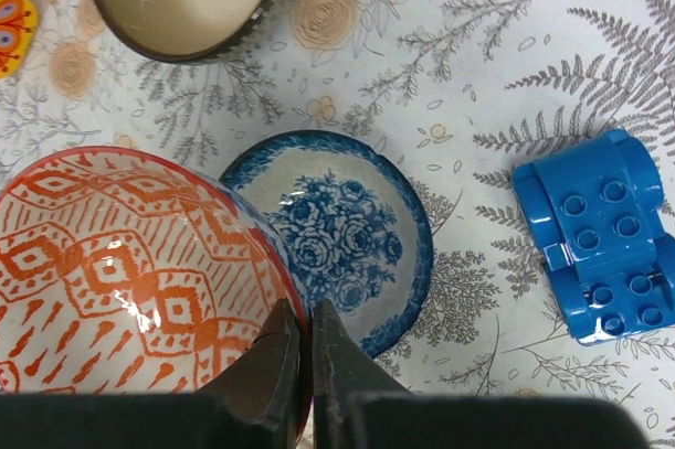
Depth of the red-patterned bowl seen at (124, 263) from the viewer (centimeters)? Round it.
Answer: The red-patterned bowl seen at (124, 263) appears at a camera distance of 18 cm.
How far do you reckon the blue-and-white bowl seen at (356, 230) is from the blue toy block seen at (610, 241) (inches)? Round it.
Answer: As the crow flies, the blue-and-white bowl seen at (356, 230) to the blue toy block seen at (610, 241) is 5 in.
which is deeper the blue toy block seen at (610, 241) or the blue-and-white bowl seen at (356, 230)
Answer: In this photo, of the blue toy block seen at (610, 241) and the blue-and-white bowl seen at (356, 230), the more distant one is the blue-and-white bowl.
